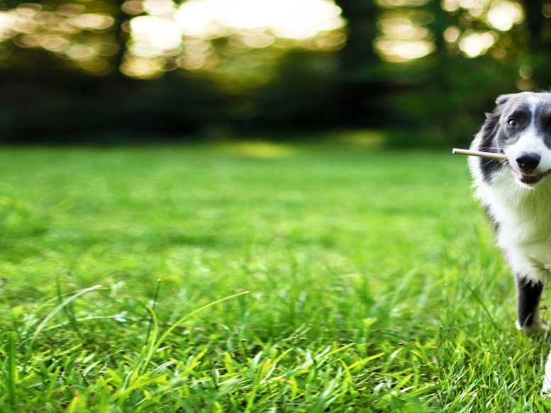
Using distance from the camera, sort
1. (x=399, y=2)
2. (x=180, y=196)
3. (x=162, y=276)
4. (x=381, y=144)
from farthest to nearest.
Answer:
(x=399, y=2)
(x=381, y=144)
(x=180, y=196)
(x=162, y=276)

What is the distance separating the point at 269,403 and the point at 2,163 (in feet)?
29.9

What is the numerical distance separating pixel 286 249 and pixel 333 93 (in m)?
15.5

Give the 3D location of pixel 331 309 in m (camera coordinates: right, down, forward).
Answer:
(0.23, 0.41, 2.71)

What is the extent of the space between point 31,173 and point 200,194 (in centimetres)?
289

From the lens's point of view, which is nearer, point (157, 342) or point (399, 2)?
point (157, 342)

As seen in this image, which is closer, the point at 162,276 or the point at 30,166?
the point at 162,276

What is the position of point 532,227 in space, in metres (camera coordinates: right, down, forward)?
(0.89, 0.07, 2.27)

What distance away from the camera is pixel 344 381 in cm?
193

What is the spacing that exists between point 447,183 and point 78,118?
38.3ft

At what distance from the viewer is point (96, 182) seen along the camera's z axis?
7.82 m

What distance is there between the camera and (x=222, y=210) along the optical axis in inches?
231

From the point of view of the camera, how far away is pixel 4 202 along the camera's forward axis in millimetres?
4716

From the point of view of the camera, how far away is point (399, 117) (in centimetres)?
1738

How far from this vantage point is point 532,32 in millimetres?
14938

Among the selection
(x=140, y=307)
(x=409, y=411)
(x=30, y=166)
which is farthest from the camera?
(x=30, y=166)

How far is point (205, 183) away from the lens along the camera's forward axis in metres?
8.18

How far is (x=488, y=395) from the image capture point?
77.4 inches

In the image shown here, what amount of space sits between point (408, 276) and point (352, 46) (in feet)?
55.1

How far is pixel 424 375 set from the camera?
218 centimetres

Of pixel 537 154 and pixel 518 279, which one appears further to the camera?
pixel 518 279

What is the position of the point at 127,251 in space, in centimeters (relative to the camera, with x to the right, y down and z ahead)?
(-85, 26, 411)

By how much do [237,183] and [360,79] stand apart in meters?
10.9
